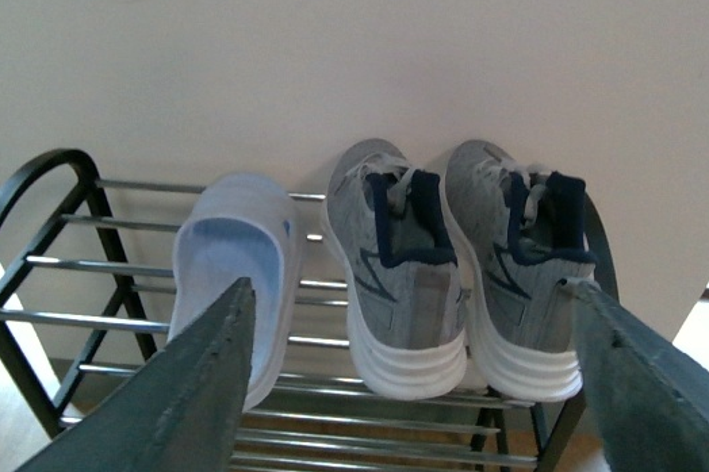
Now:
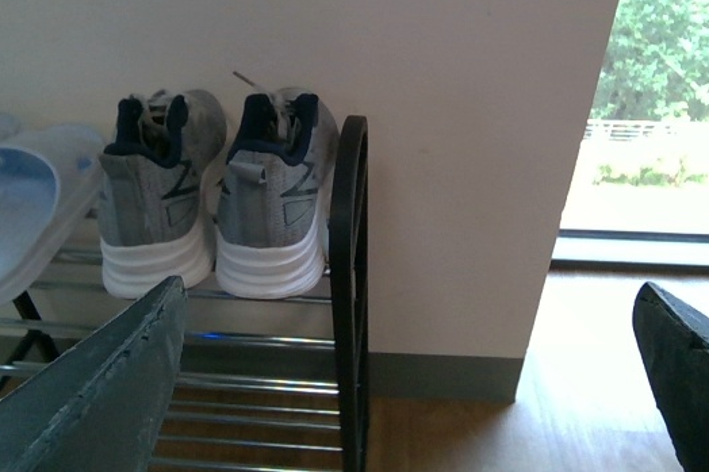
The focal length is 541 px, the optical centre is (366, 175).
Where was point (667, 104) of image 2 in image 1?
hidden
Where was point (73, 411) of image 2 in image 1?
on the gripper
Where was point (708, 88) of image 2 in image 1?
out of view
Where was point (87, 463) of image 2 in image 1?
on the gripper
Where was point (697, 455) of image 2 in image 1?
on the gripper
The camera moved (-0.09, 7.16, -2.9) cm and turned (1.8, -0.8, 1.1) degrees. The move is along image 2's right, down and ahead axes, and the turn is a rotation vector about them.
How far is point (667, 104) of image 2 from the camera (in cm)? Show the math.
Same point in image 1: hidden, so can't triangulate
Depth by eye: about 108.2 cm
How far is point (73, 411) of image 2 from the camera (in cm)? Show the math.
Same point in image 1: it moves with the camera, so can't triangulate
Depth by eye: about 6.6 cm
